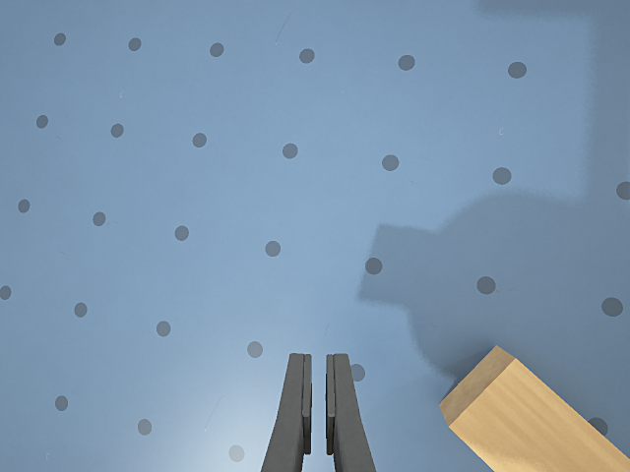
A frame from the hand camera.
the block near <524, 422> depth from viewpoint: 12 cm
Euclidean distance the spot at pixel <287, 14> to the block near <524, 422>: 20 cm
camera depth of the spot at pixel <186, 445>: 16 cm
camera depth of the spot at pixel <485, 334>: 15 cm
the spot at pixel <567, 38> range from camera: 15 cm
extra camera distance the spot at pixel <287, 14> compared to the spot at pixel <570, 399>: 3 cm
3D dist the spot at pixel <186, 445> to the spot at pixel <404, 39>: 21 cm
